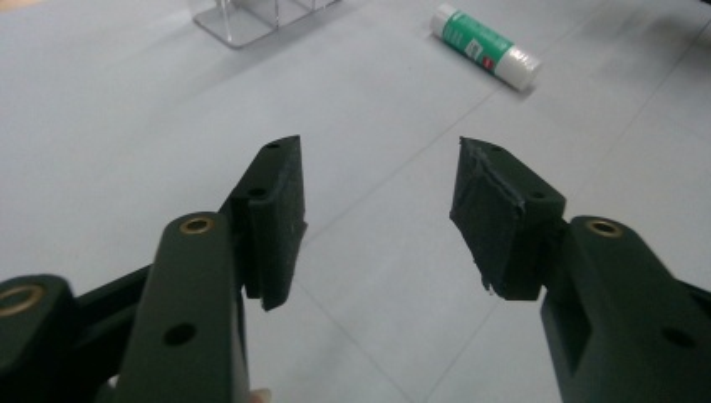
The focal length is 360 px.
[request] camera to pixel (282, 64) longer than camera to pixel (510, 187)? (Y/N)
[reply] Y.
[request] camera to pixel (262, 229) longer than camera to pixel (41, 71)? (Y/N)
[reply] N.
[request] camera to pixel (498, 247) longer than camera to pixel (64, 31)? (Y/N)
[reply] N.
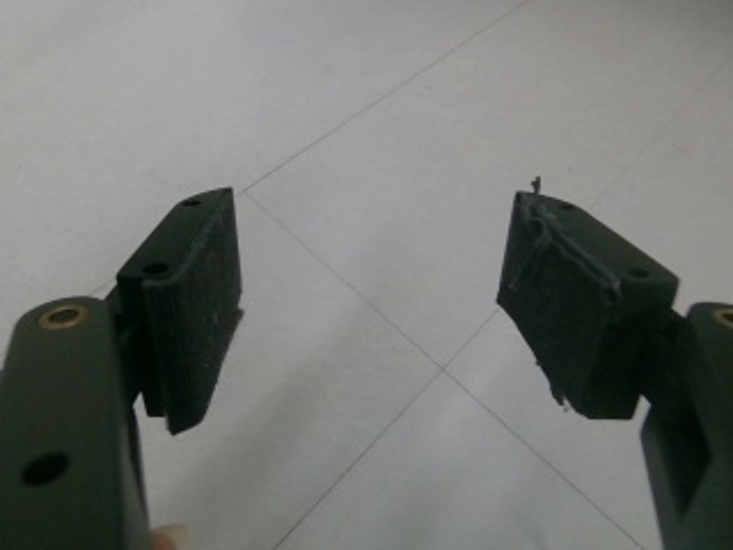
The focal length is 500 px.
[request] camera to pixel (227, 122) longer than camera to pixel (688, 436)? (Y/N)
[reply] Y.
[request] camera to pixel (626, 63) longer than camera to pixel (670, 200)? (Y/N)
[reply] Y.
[request] camera to pixel (582, 445) longer than camera to pixel (72, 147)? (Y/N)
[reply] N.
